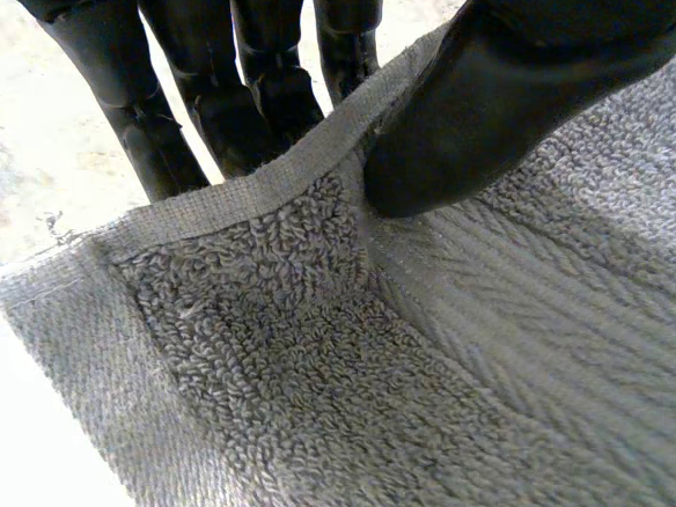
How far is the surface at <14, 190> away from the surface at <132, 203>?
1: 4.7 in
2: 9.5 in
1
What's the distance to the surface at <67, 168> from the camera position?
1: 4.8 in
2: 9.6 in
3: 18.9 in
3
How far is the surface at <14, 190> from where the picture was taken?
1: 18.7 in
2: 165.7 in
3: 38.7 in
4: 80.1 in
1
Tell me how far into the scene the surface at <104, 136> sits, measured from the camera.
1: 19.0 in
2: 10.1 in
1
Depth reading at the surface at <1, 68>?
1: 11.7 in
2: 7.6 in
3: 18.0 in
3
